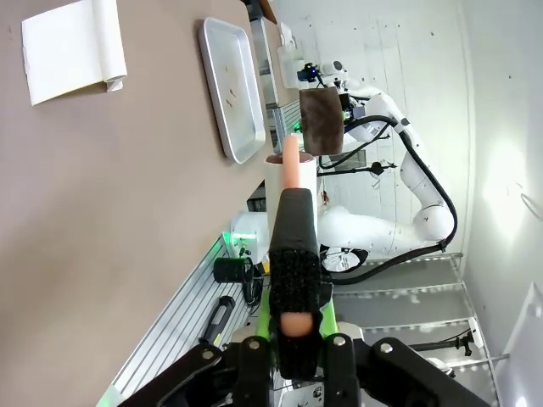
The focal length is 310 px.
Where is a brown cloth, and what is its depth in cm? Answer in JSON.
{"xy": [319, 103], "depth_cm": 69.1}
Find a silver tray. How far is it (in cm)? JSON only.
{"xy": [225, 46], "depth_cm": 72.3}
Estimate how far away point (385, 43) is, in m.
2.98
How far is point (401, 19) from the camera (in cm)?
279.9
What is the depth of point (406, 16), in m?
2.76
